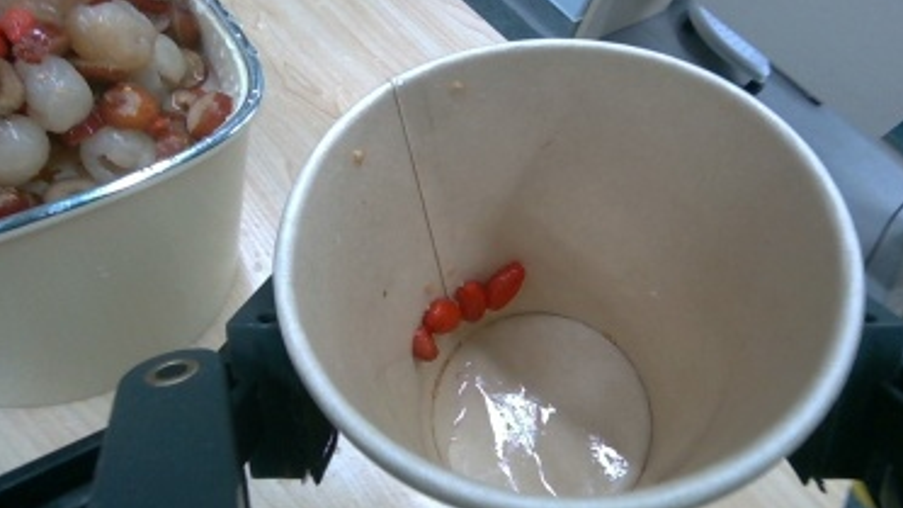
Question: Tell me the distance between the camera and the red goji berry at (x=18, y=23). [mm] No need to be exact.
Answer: 136 mm

